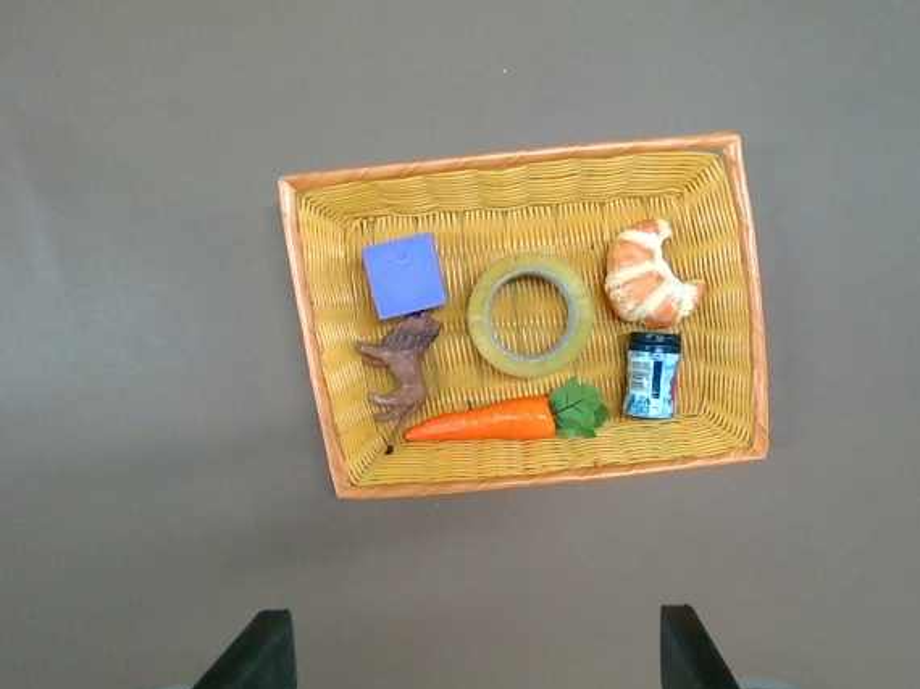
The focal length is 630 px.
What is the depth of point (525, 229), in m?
0.590
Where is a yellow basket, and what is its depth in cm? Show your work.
Location: (489, 208)
Edges: (305, 342), (761, 293)
Size in pixels = sqrt((761 - 305)^2 + (342 - 293)^2) = 459 px
Actual size: about 39.9 cm
Depth = focal length * actual size / size in pixels = 630 * 39.9 / 459 = 54.8 cm
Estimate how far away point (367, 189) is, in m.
0.537
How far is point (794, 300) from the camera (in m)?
0.600
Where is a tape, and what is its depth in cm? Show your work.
Location: (525, 265)
Edges: (487, 271), (574, 359)
Size in pixels = sqrt((574 - 487)^2 + (359 - 271)^2) = 124 px
Actual size: about 11.7 cm
Depth = focal length * actual size / size in pixels = 630 * 11.7 / 124 = 59.4 cm
